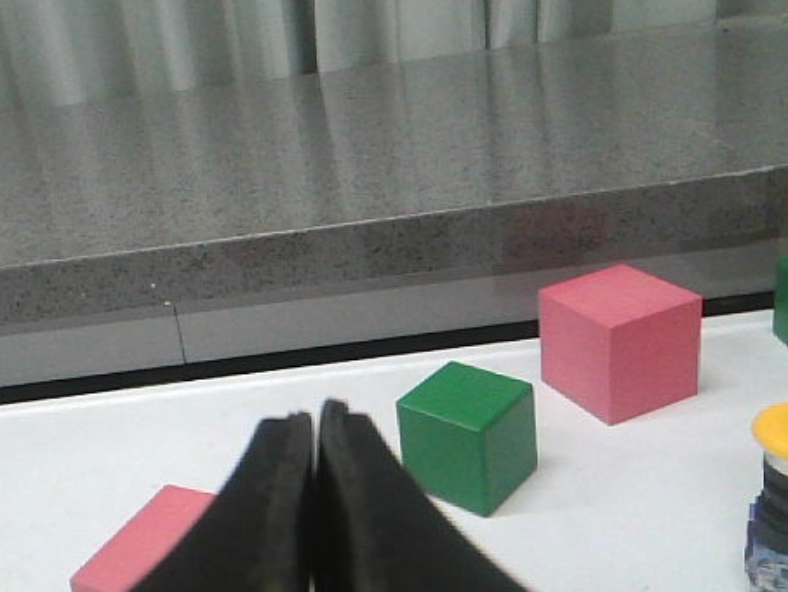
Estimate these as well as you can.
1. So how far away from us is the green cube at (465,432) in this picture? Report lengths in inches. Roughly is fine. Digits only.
16
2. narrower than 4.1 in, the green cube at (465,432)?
Yes
